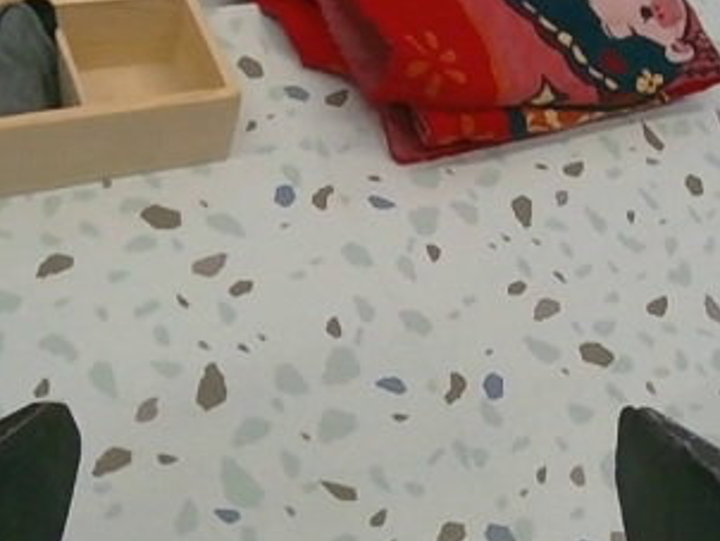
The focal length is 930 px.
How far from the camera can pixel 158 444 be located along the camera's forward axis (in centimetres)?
42.7

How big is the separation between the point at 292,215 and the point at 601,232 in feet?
0.647

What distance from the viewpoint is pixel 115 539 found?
399 mm

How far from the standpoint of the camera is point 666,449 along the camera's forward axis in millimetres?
121

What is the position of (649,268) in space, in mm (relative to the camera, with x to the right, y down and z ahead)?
(180, -1, 570)

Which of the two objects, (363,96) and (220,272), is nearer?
(220,272)

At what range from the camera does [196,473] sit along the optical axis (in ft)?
1.392

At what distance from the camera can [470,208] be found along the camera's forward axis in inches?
21.98

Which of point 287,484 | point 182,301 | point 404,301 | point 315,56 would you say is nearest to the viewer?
point 287,484

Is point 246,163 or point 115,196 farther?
point 246,163

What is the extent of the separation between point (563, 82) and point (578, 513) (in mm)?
265

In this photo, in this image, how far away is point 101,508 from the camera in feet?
1.327

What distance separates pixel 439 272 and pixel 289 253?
3.38 inches

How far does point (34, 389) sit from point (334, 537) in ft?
0.499

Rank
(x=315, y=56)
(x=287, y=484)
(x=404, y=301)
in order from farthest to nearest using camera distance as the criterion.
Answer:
(x=315, y=56) → (x=404, y=301) → (x=287, y=484)

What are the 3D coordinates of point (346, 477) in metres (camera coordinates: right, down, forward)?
(-0.006, 0.098, 0.442)

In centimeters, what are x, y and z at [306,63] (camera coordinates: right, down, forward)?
(-3.3, -13.0, 58.3)

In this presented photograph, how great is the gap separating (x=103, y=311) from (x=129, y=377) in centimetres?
3.8

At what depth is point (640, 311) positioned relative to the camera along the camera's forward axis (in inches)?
21.62

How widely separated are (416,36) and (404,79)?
0.095 feet

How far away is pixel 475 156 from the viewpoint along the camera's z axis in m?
0.584

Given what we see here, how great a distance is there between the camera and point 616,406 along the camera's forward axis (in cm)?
50.6
